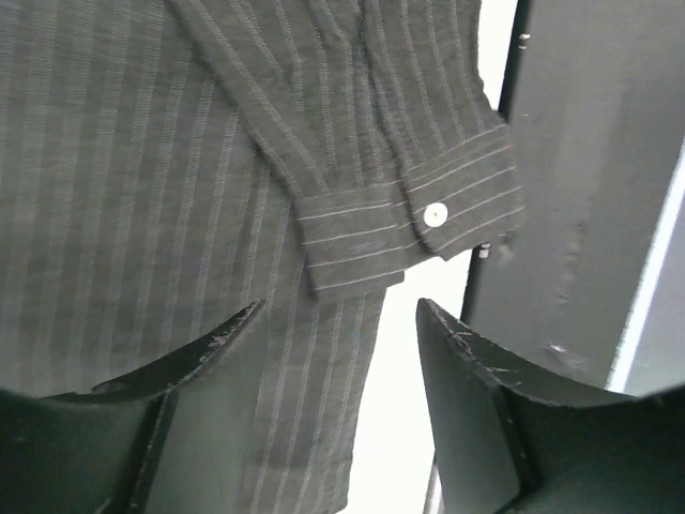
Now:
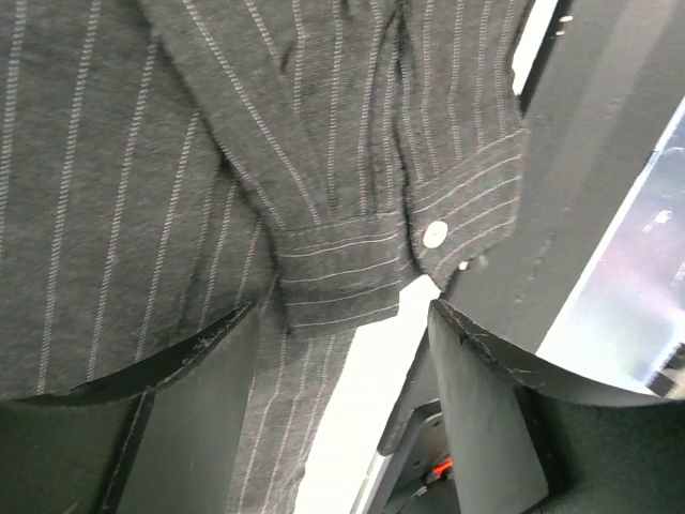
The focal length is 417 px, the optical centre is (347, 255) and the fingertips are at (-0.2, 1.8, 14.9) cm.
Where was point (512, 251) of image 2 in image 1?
[536, 244]
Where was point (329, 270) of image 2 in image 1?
[339, 232]
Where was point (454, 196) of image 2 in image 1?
[446, 180]
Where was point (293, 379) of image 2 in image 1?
[326, 338]
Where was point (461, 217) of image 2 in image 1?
[461, 203]
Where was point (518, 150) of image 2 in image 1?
[503, 143]
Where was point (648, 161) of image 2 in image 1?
[679, 153]
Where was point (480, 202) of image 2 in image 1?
[477, 191]
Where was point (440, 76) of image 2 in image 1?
[408, 83]
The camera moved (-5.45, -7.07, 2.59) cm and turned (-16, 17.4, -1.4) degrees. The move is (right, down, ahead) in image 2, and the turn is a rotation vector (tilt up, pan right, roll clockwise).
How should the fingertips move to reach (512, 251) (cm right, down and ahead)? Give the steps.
Same point in image 1: (536, 244)
Lens distortion: small
With the camera's turn undone = (536, 244) rotated by (16, -17.4, 1.4) degrees = (404, 132)
Shift in y = 132 - 251 = -119 px
Pixels from centre = 132 - 255 = -123 px
Depth = (focal length × move down - pixels from centre × move ahead) / shift = (417 × (-7.07) - (-123) × 2.59) / (-119) = (-2948.19 - (-318.57)) / (-119) = -2629.62 / (-119) = 22.1 cm
Right of the camera = (x - centre x) × depth / focal length = (512 - 347) × 22.1 / 417 = 8.7 cm
Down from the camera = (y - centre y) × depth / focal length = (251 - 255) × 22.1 / 417 = -0.2 cm
Offset = (right, down, depth) - fingertips = (8.7, -0.2, 22.1) - (-0.2, 1.8, 14.9) = (8.9, -2.0, 7.2) cm
Would closing now pinch that exact spot? no
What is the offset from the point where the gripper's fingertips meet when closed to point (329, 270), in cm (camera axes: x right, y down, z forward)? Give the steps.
Same point in image 1: (339, 232)
Lens distortion: small
With the camera's turn undone = (339, 232) rotated by (16, -17.4, 1.4) degrees = (204, 102)
Shift in y = 102 - 270 = -168 px
Pixels from centre = 102 - 255 = -153 px
Depth = (focal length × move down - pixels from centre × move ahead) / shift = (417 × (-7.07) - (-153) × 2.59) / (-168) = (-2948.19 - (-396.27)) / (-168) = -2551.92 / (-168) = 15.2 cm
Right of the camera = (x - centre x) × depth / focal length = (329 - 347) × 15.2 / 417 = -0.7 cm
Down from the camera = (y - centre y) × depth / focal length = (270 - 255) × 15.2 / 417 = 0.5 cm
Offset = (right, down, depth) - fingertips = (-0.7, 0.5, 15.2) - (-0.2, 1.8, 14.9) = (-0.5, -1.3, 0.3) cm
Would closing now pinch that exact spot? maybe
